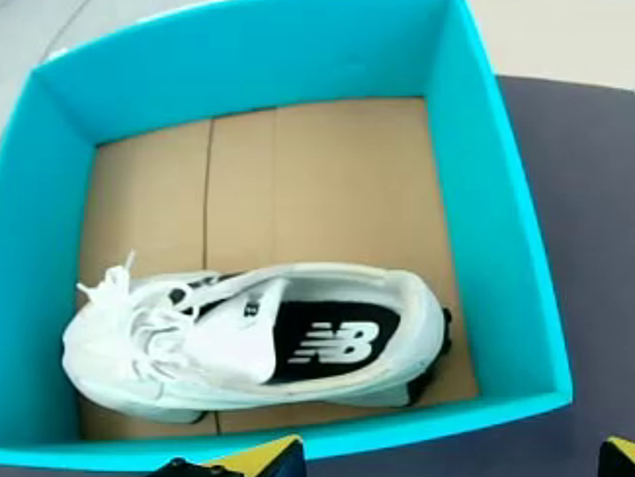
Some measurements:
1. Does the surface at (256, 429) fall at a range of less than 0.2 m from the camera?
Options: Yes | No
No
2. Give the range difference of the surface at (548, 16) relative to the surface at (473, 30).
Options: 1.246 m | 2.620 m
1.246 m
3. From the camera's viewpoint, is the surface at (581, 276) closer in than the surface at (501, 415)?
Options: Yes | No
No
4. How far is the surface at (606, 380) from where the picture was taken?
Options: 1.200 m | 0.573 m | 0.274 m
0.274 m
